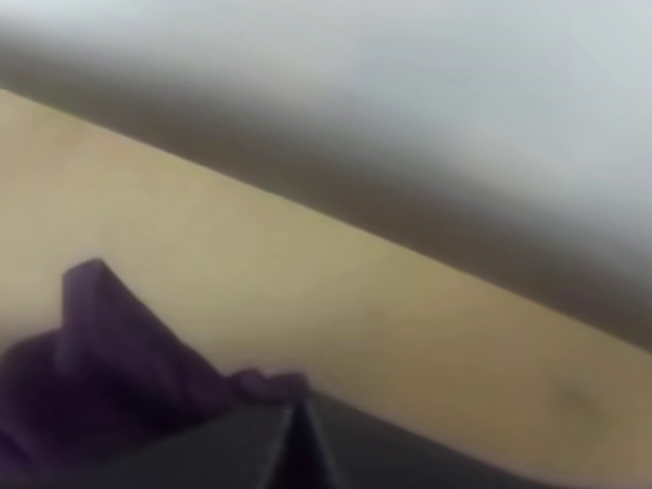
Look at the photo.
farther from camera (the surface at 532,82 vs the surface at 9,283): the surface at 532,82
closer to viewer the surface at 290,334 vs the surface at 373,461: the surface at 373,461
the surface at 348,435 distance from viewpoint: 70mm
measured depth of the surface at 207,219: 279mm
